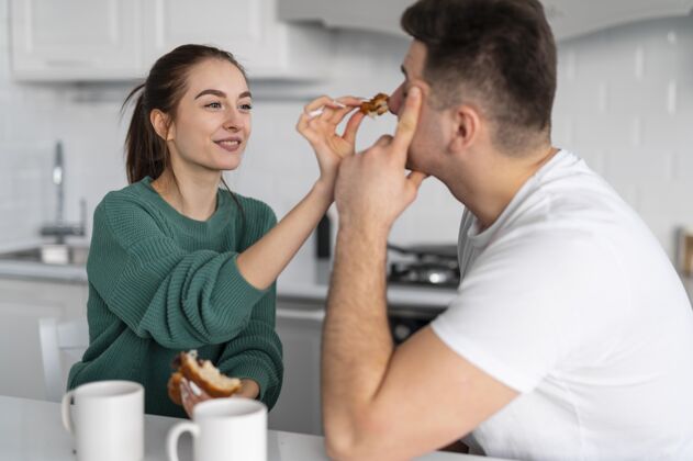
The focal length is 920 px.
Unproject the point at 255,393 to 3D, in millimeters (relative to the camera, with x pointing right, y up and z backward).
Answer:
(-173, -309, -1743)

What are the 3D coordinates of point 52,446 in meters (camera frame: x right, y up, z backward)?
(-0.44, -0.32, -1.36)

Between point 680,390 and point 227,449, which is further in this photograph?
point 680,390

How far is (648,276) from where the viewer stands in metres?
1.36

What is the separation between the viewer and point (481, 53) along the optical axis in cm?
138

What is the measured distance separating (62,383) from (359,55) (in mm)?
1908

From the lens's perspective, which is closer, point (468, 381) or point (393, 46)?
point (468, 381)

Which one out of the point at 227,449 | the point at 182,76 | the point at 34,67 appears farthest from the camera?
the point at 34,67

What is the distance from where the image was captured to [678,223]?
10.2 feet

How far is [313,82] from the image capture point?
11.5 ft

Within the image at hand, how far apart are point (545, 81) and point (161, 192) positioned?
83cm

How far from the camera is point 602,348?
4.30ft

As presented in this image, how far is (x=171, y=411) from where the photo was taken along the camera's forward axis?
184 cm

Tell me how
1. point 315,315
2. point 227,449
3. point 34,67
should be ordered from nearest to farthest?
point 227,449 → point 315,315 → point 34,67

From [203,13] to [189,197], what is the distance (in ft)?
5.17

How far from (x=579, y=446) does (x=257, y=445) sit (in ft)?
1.67

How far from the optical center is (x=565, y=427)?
53.5 inches

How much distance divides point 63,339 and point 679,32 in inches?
86.4

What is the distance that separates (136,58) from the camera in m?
3.41

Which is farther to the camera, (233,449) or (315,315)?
(315,315)

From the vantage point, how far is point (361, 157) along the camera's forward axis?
146 centimetres

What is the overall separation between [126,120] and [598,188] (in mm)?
2787

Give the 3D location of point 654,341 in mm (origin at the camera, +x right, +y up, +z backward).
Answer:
(458, -166, -1369)
